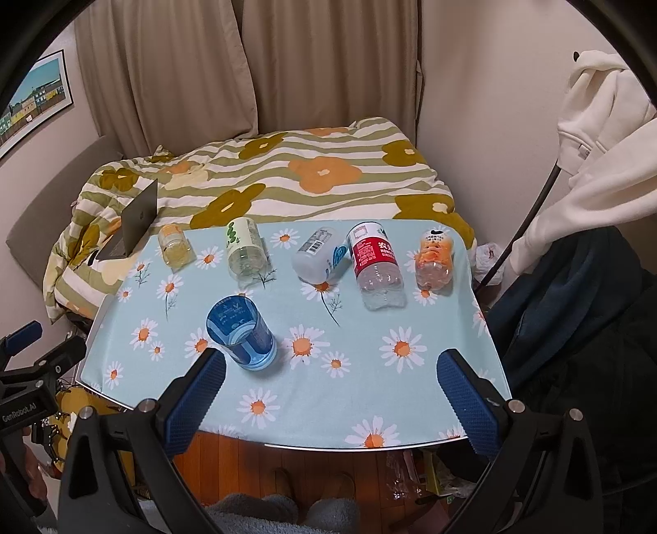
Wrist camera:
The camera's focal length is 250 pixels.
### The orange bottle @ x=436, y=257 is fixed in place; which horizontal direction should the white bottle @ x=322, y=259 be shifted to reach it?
Right

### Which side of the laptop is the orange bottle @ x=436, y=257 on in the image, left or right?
Right

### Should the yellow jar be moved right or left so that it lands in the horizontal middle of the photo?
Right

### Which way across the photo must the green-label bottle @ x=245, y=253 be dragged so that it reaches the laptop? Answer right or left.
Left

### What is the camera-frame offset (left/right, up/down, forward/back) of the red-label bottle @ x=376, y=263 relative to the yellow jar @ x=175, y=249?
Right 351 mm, down 35 mm, back 71 mm

